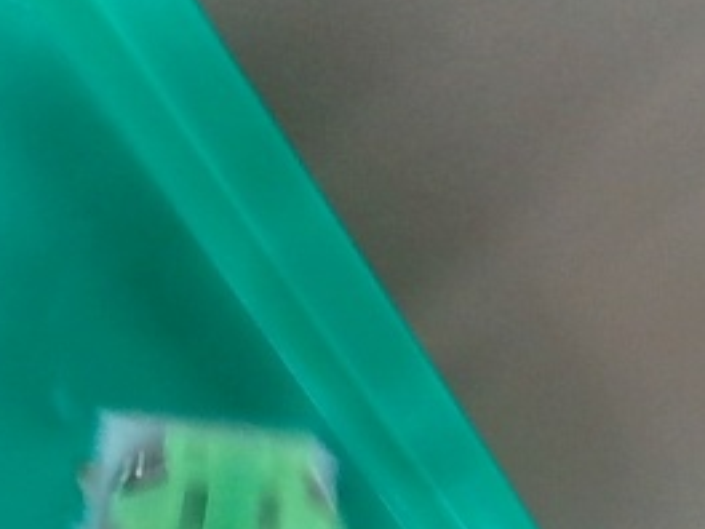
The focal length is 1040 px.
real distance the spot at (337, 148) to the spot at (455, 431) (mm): 64
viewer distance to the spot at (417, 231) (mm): 231
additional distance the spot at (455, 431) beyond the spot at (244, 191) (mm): 29
